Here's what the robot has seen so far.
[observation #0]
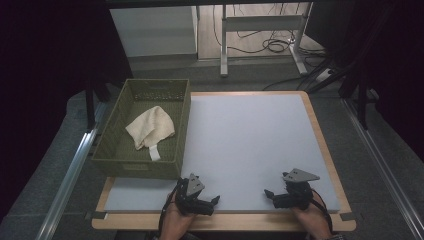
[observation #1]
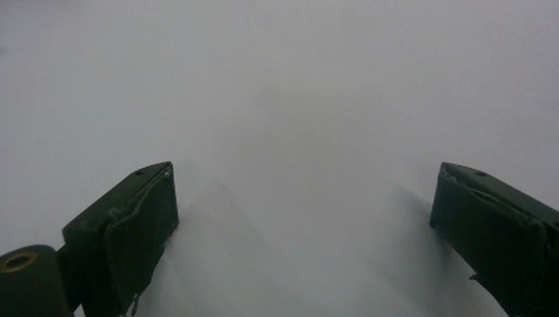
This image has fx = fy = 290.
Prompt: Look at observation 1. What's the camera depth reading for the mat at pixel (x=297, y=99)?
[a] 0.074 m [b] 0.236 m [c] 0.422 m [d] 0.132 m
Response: [d]

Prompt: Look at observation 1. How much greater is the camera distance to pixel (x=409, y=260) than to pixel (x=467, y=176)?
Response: 0.020 m

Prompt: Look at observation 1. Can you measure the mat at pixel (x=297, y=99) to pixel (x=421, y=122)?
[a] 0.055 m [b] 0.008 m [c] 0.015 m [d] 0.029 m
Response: [a]

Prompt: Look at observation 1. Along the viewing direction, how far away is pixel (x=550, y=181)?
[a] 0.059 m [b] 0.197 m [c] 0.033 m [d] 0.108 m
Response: [d]

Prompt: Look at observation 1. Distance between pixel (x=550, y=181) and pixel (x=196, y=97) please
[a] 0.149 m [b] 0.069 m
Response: [a]

